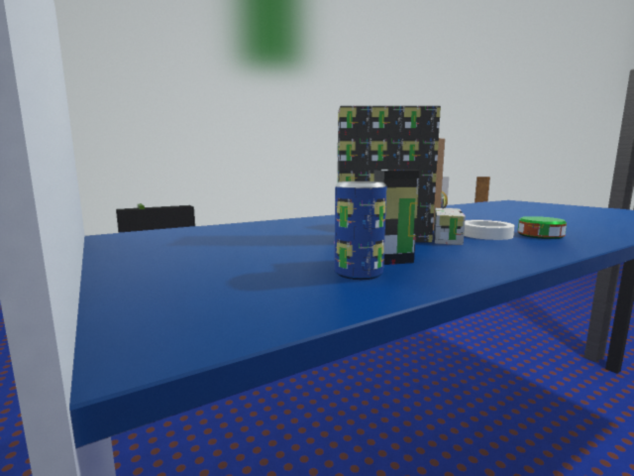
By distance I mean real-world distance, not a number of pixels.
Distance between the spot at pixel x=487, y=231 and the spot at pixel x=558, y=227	13.8 cm
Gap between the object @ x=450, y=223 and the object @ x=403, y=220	13.2 cm
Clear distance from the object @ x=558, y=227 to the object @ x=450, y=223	12.4 cm
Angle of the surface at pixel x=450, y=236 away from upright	0°
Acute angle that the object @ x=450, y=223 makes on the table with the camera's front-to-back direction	17°
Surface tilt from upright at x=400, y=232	0°
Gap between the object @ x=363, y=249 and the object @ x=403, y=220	2.2 cm
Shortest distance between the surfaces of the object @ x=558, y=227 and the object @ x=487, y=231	1.9 cm
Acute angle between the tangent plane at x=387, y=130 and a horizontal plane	90°
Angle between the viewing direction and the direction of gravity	79°
